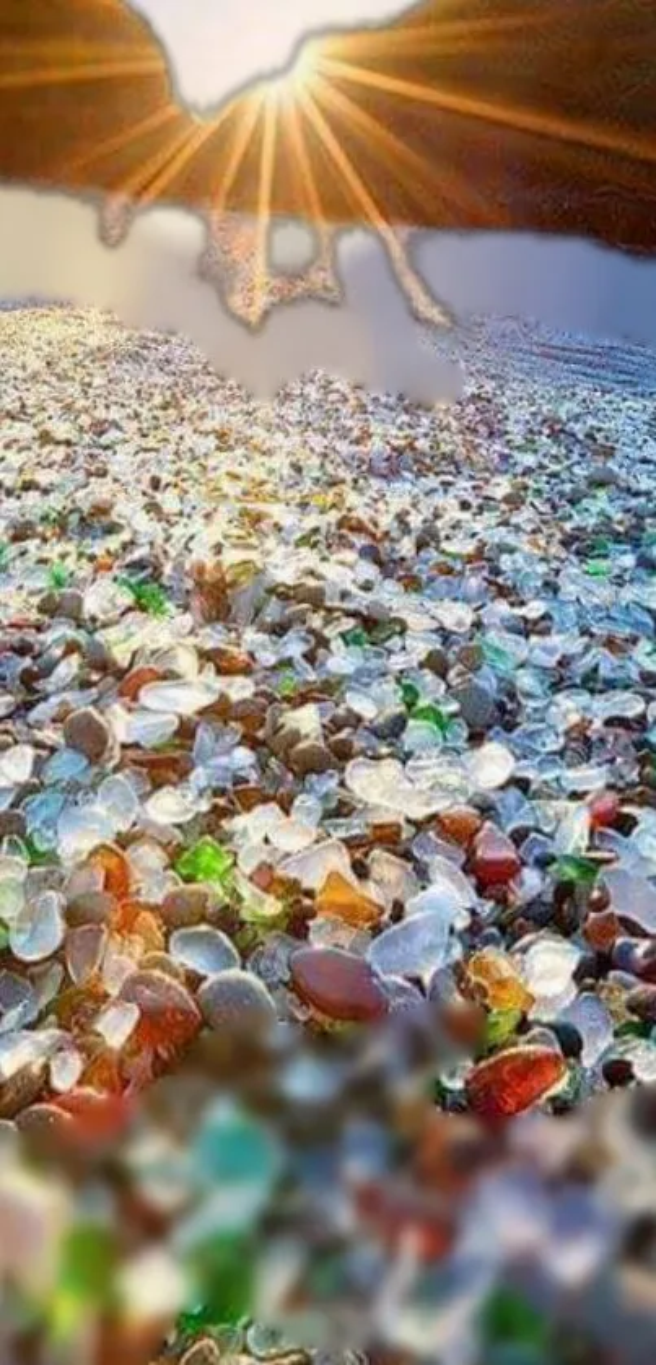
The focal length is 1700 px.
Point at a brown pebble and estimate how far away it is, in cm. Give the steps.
Pixel: (337, 985)
Edges: (290, 960), (386, 1009)
Size in the image = sqrt((386 - 290)**2 + (1009 - 960)**2) = 108 px
Actual size ~ 3.0 cm
Depth = focal length * actual size / size in the image = 1700 * 3.0 / 108 = 47.2 cm
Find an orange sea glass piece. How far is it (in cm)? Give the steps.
Pixel: (513, 1081)
Edges: (469, 1100), (564, 1059)
Size in the image = sqrt((564 - 469)**2 + (1100 - 1059)**2) = 103 px
Actual size ~ 2.7 cm
Depth = focal length * actual size / size in the image = 1700 * 2.7 / 103 = 44.6 cm
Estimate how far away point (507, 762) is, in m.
0.602
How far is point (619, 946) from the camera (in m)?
0.500
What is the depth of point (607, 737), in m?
0.626
